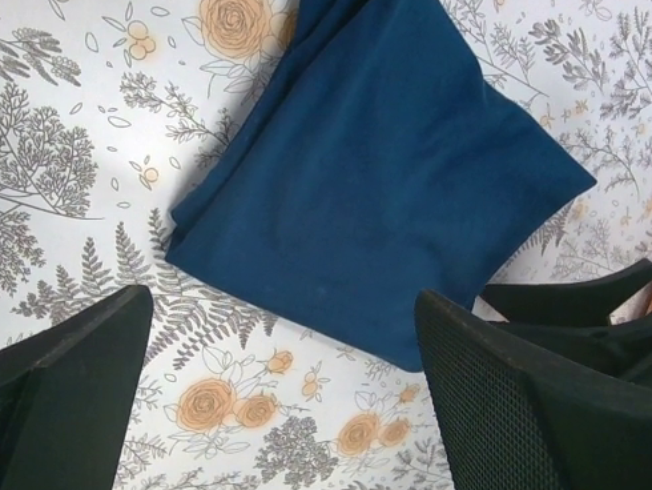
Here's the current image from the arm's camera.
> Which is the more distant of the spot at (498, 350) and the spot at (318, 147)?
spot at (318, 147)
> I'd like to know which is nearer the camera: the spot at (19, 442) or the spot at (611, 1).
spot at (19, 442)
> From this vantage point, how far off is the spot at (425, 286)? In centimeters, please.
37.0
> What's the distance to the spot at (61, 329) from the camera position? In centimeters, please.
10.2
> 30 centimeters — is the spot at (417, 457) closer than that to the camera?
No.
